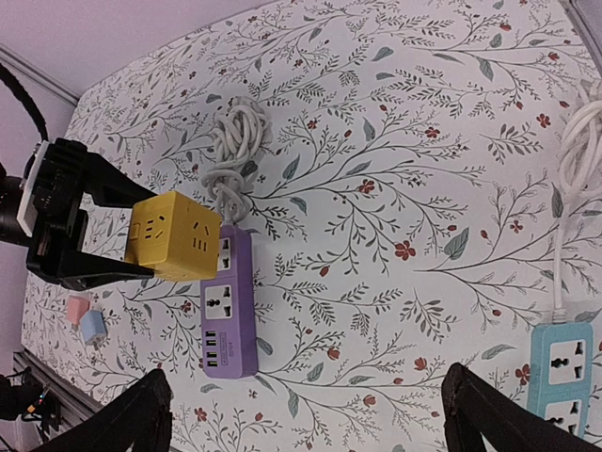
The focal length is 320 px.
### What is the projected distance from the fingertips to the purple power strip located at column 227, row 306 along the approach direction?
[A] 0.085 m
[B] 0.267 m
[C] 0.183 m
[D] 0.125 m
C

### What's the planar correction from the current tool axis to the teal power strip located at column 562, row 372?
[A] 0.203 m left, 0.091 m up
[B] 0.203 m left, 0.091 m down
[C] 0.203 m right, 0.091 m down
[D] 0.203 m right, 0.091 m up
C

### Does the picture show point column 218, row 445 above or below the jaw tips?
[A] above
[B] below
B

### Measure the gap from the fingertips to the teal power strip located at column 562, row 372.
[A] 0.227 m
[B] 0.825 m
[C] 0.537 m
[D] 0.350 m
A

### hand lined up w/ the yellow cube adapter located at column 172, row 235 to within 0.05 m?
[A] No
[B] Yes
A

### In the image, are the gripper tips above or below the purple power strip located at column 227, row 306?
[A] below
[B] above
A

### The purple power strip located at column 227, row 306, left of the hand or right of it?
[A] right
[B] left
B

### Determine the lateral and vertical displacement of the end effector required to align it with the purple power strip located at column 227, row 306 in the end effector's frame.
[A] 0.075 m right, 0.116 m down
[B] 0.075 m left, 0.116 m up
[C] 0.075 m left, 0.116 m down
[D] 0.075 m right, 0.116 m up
C

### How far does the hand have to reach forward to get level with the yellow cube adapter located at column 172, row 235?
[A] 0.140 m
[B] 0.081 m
A

